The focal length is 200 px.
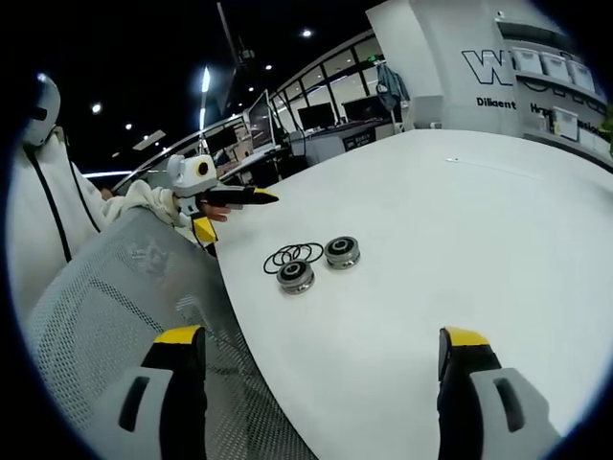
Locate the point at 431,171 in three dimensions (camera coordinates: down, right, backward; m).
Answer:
(-0.151, 0.269, -0.399)

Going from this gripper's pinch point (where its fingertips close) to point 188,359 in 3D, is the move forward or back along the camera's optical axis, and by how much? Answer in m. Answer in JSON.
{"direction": "back", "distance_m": 0.060}

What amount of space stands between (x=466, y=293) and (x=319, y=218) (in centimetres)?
26.9

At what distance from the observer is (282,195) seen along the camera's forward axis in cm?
55.5

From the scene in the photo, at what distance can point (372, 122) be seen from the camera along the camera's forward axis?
2.065 m

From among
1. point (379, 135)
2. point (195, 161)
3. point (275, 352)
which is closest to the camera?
point (275, 352)

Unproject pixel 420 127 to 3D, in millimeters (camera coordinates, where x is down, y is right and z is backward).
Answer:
(-1288, 1259, -1938)

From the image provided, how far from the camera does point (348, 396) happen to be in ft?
0.369

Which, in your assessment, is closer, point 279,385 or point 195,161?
point 279,385

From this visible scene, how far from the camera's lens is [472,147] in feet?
1.591

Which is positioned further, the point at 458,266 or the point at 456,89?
the point at 456,89

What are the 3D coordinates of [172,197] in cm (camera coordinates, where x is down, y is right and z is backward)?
(-6.7, -25.1, -29.1)

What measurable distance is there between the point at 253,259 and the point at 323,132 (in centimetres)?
240.3

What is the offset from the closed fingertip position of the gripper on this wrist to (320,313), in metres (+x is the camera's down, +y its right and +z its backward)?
(0.014, 0.001, -0.063)

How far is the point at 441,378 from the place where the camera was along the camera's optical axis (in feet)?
0.210

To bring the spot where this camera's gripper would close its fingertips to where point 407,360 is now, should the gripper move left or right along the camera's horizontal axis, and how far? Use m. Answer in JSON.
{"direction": "right", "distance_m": 0.066}

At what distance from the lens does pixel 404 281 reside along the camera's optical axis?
0.617ft

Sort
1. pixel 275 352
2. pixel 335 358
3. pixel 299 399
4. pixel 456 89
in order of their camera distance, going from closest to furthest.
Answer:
pixel 299 399, pixel 335 358, pixel 275 352, pixel 456 89

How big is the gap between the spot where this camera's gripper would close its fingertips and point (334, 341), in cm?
4.5

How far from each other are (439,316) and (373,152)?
0.671 metres

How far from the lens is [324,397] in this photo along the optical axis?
117 mm

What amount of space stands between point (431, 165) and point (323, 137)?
6.600 feet

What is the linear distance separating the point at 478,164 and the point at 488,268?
1.248 feet

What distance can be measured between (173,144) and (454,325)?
6.558m

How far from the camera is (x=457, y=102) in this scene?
1424 mm

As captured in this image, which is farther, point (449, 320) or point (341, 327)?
point (341, 327)

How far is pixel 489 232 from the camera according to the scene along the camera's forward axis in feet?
0.621
